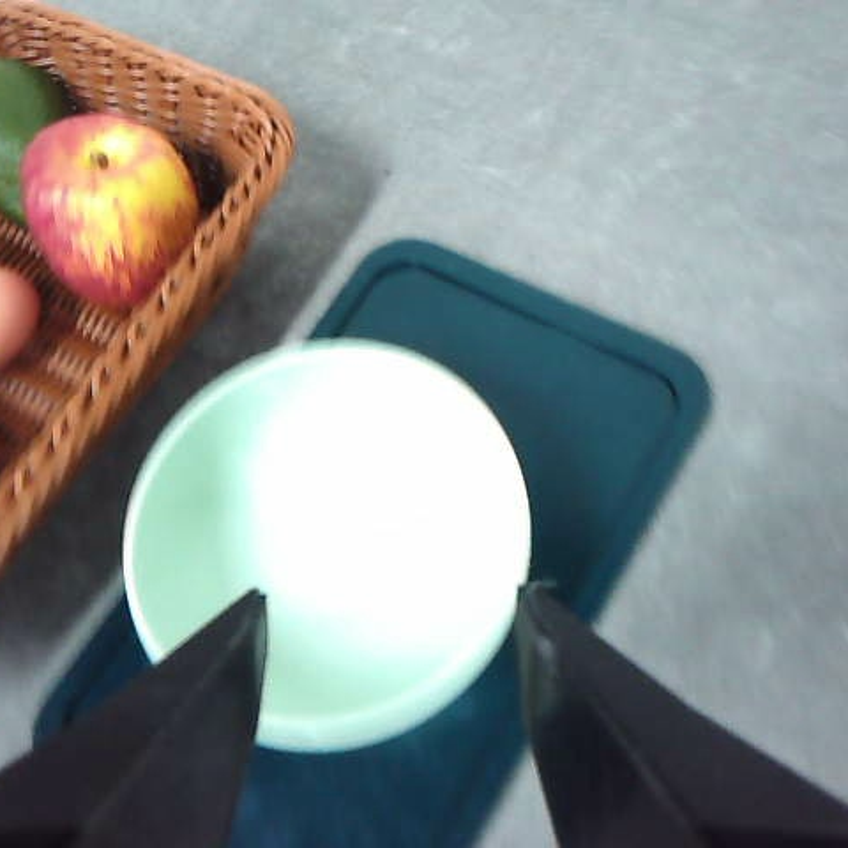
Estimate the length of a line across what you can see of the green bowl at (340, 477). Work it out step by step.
Physical span ~ 12.8 cm
Opposite edges: (173, 419), (488, 658)
Apparent span = sqrt((488 - 173)**2 + (658 - 419)**2) = 395 px
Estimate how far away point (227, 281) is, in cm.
34.9
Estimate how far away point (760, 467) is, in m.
0.31
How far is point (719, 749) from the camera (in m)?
0.08
